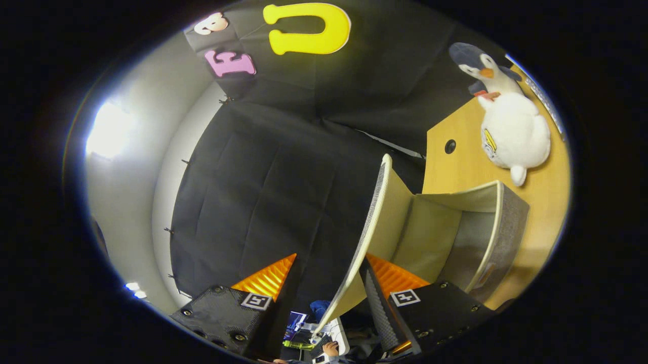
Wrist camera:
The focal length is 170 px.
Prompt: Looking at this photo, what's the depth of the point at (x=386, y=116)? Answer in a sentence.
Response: The point at (x=386, y=116) sits about 69.8 cm away.

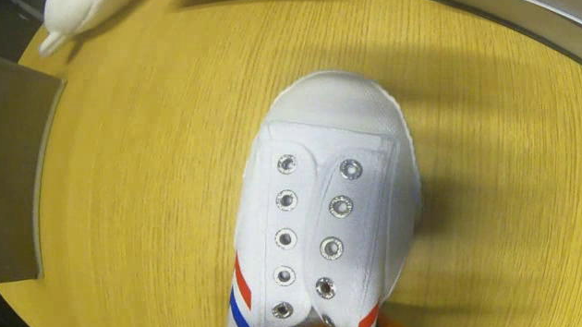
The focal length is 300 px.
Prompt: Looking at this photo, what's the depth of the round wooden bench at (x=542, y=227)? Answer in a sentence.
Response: The round wooden bench at (x=542, y=227) sits about 13.1 cm away.

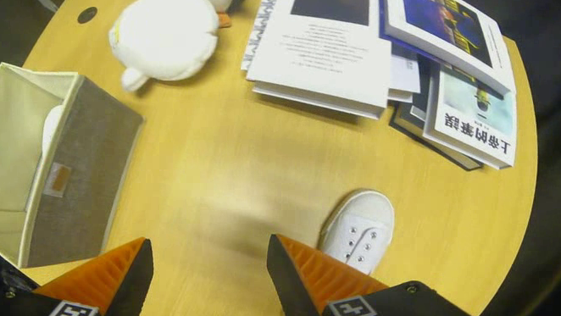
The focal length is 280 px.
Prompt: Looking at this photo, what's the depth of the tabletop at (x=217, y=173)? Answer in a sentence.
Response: The tabletop at (x=217, y=173) sits about 36.8 cm away.

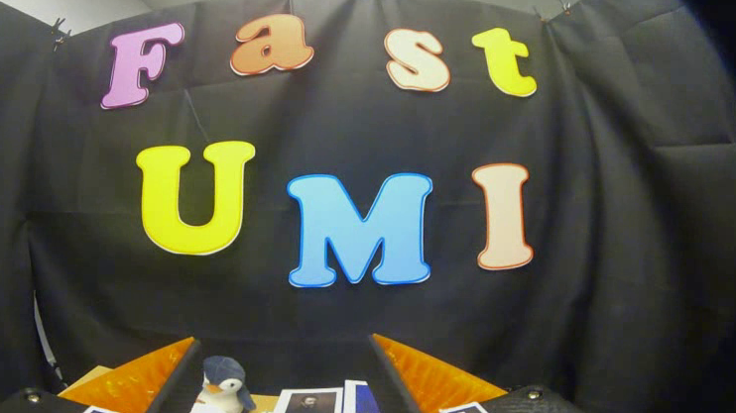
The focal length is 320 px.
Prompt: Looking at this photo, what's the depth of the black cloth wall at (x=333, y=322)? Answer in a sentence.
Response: The black cloth wall at (x=333, y=322) sits about 74.3 cm away.

